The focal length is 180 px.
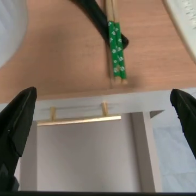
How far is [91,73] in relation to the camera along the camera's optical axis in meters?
0.20

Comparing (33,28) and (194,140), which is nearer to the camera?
(194,140)

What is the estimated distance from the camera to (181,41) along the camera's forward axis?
0.22 metres

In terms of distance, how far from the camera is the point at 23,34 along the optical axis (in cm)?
21.7

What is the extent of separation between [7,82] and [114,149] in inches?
15.67

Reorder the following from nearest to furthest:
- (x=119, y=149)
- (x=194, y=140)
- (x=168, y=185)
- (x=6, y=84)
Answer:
(x=194, y=140) → (x=6, y=84) → (x=119, y=149) → (x=168, y=185)

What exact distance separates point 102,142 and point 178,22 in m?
0.38

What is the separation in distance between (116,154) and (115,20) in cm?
40.1

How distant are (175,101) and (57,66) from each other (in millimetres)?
131

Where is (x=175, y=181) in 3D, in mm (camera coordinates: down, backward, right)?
(384, -825, 355)

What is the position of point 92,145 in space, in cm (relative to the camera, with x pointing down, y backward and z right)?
(13.6, -51.4, -1.7)

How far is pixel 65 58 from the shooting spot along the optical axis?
0.20 meters

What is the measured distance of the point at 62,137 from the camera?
1.708 feet

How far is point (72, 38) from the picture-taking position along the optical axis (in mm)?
214

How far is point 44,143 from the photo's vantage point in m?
0.52

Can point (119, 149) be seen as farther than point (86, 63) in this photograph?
Yes

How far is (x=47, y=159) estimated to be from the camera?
504mm
